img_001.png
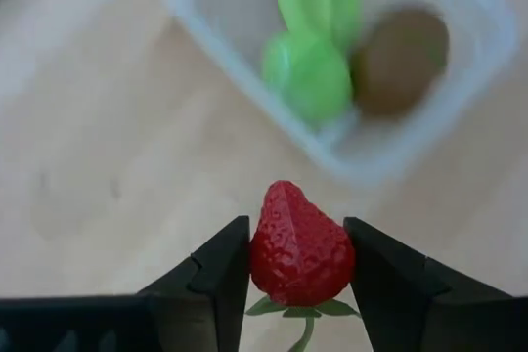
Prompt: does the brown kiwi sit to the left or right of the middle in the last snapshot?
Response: Right

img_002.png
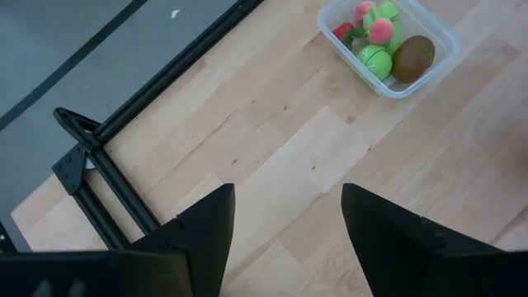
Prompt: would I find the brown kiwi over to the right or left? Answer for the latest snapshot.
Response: Right

